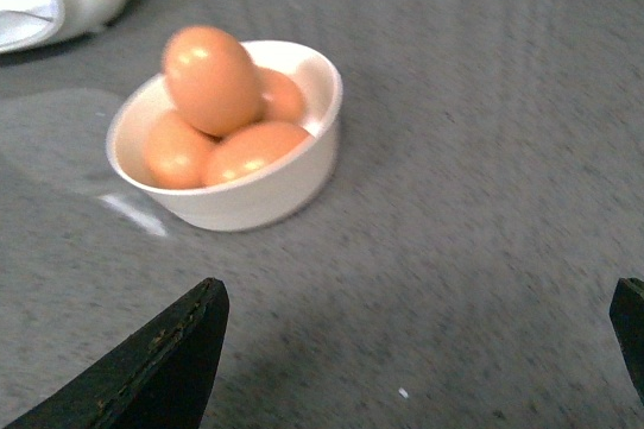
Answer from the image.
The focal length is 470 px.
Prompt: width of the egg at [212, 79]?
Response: Something like 1.6 inches.

